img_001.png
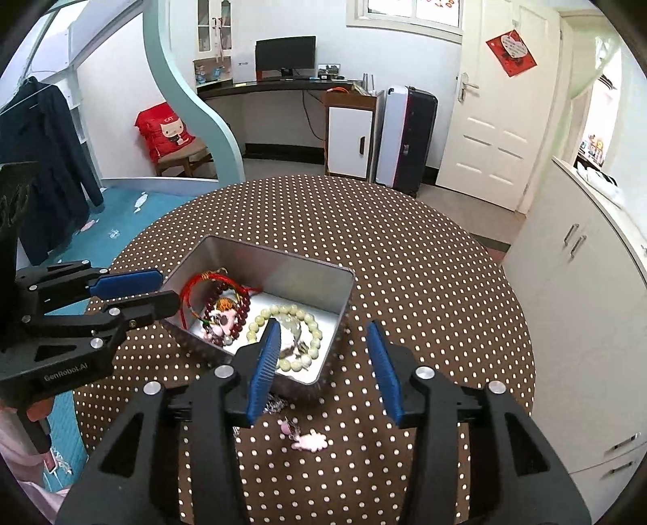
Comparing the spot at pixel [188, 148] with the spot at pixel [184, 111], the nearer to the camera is the spot at pixel [184, 111].
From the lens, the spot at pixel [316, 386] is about 14.1 cm away.
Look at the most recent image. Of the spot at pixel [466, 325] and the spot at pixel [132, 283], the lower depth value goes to the spot at pixel [132, 283].
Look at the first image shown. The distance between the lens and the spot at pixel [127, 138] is 113.6 cm.
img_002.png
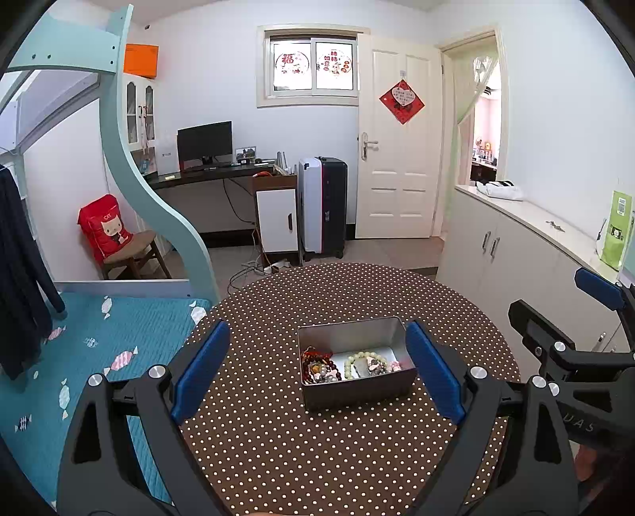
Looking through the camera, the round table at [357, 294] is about 48.9 cm away.
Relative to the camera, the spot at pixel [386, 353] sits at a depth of 34.5 cm.
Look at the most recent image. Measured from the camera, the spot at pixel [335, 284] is 52.1 cm away.
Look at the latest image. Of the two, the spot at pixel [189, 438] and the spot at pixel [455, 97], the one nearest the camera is the spot at pixel [189, 438].
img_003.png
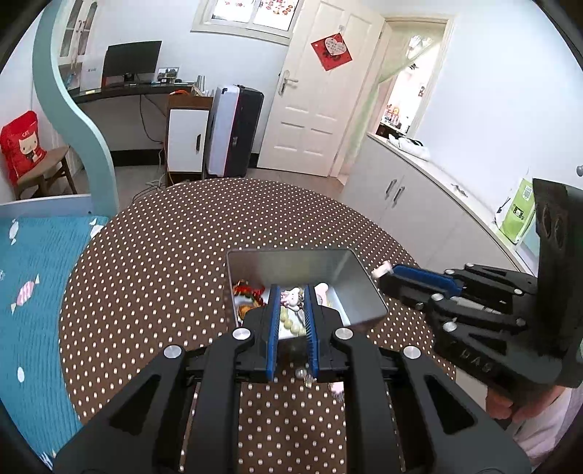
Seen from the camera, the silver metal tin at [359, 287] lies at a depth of 24.1 cm.
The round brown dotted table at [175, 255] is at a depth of 26.1 cm.
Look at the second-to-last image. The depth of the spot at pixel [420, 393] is 27.8 cm.
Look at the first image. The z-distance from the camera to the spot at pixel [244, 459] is 14.2 cm.
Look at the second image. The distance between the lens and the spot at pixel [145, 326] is 72.1 cm.
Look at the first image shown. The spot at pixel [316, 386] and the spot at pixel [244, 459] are 9.4 cm apart.
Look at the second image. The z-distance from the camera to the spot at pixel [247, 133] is 188.4 cm.
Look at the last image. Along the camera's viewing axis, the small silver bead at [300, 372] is 18.9 cm out.
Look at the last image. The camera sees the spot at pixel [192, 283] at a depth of 24.0 cm.
